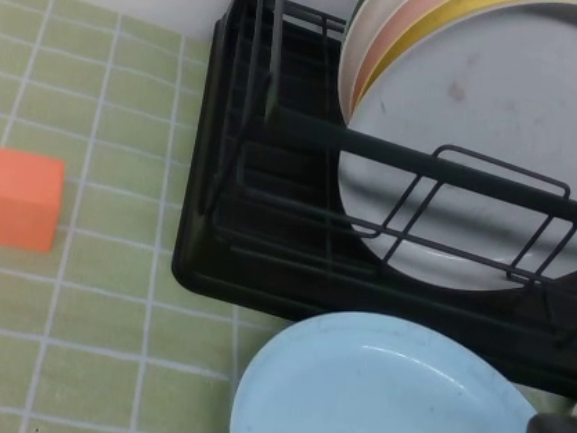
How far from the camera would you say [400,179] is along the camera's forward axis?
1.613 ft

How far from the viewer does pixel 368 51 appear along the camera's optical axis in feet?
1.63

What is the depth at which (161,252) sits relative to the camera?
50.1cm

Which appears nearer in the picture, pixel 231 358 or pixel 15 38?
pixel 231 358

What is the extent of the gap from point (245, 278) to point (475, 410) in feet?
0.51

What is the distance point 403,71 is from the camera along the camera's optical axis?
1.512ft

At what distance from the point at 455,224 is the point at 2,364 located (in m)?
0.27

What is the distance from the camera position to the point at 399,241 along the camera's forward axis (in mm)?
486

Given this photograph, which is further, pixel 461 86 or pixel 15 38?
pixel 15 38

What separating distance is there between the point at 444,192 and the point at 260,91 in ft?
0.44

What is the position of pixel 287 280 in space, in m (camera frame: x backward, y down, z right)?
(-0.489, 0.037, -0.001)

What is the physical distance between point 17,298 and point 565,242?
30.2 centimetres

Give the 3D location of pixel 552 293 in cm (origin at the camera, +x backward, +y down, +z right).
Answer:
(-55.7, 5.1, 17.4)

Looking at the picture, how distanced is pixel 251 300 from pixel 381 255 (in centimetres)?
8.9

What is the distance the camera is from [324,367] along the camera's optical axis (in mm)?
467

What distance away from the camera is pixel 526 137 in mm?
487

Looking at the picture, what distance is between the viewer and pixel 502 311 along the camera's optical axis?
529mm

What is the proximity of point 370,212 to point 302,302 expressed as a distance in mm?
69

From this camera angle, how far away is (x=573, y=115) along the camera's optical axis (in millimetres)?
477

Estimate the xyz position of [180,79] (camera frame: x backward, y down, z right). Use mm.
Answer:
(-646, -105, -83)
